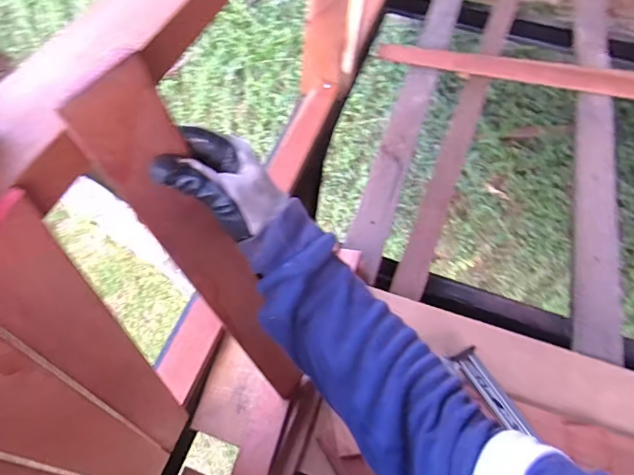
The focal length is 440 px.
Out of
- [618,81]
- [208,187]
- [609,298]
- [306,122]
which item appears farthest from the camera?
[618,81]

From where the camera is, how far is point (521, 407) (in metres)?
0.867

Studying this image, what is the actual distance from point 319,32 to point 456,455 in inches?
44.16

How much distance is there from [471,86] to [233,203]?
1.350 meters

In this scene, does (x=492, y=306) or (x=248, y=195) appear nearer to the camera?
(x=248, y=195)

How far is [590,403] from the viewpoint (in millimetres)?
889

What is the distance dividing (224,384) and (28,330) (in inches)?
22.88

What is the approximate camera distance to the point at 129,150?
309 mm

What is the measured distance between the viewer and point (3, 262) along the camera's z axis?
0.250m

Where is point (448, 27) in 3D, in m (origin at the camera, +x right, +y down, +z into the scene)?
(0.504, -0.815, 1.767)

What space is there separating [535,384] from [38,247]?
3.020ft

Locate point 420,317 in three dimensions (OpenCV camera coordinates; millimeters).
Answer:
(211, 167, 940)

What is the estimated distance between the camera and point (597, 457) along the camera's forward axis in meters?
0.814

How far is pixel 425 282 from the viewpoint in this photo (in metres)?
1.058

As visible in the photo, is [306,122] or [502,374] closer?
[502,374]

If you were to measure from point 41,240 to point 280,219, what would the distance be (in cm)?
17.8

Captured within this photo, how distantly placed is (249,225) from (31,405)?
21.8cm

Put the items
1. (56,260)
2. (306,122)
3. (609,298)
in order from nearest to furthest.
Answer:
(56,260) < (609,298) < (306,122)

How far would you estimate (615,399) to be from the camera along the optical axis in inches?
34.68

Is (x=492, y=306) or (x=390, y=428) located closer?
(x=390, y=428)

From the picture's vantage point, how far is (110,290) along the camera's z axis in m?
0.766

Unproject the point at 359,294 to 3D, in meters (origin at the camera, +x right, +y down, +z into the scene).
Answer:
(0.035, 0.049, 0.391)

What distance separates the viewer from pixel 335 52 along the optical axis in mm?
1212
